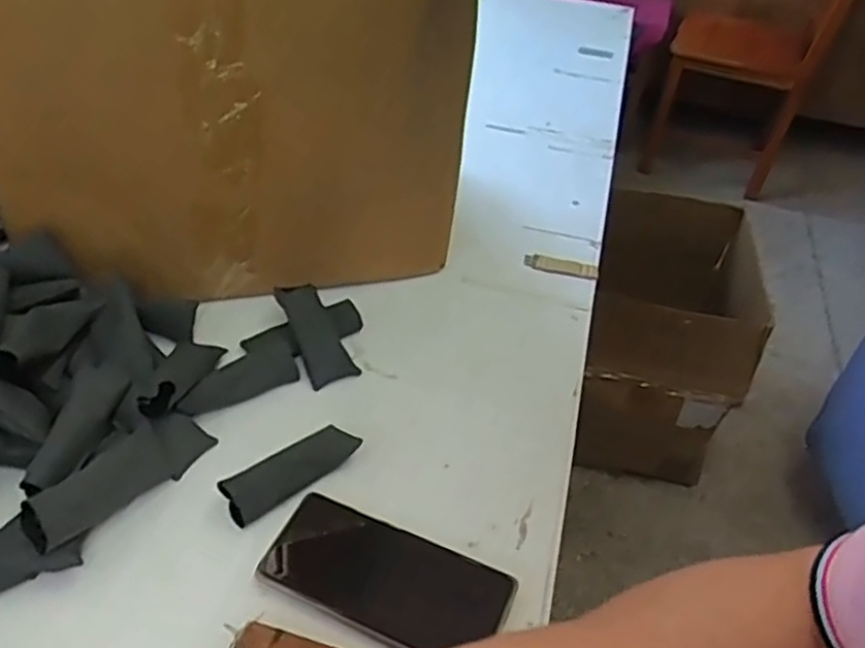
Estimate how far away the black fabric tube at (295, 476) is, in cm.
54.5
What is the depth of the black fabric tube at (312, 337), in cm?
64.4
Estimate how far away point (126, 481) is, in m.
0.51
